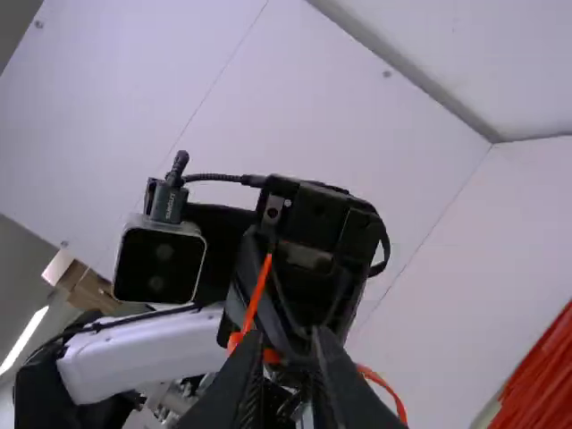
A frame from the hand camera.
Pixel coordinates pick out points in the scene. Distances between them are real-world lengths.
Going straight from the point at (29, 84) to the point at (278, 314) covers 84.6 cm.
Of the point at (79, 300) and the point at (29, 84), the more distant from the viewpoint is the point at (79, 300).
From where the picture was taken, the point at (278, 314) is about 13.3 cm away.
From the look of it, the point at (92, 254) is 77.2 cm from the camera.
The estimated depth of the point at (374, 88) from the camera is 76.4 cm.
